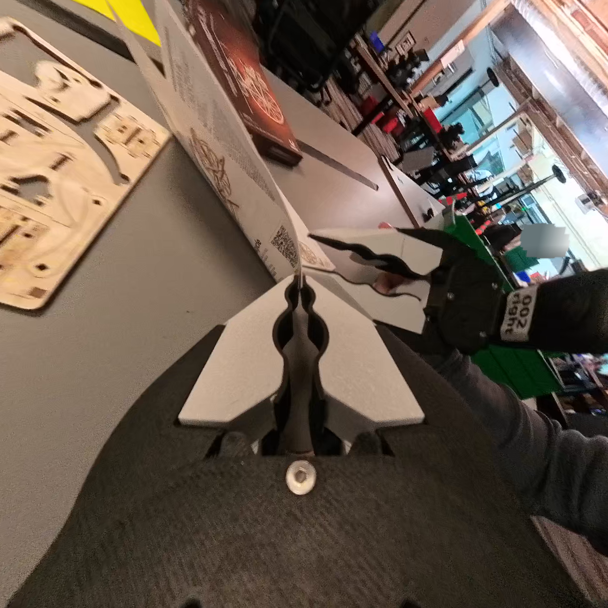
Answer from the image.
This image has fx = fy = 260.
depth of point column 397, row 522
4.4 cm

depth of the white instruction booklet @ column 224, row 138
13.3 cm

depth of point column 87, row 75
16.9 cm

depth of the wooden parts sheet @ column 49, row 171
12.8 cm

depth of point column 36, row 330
10.2 cm

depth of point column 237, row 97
25.6 cm

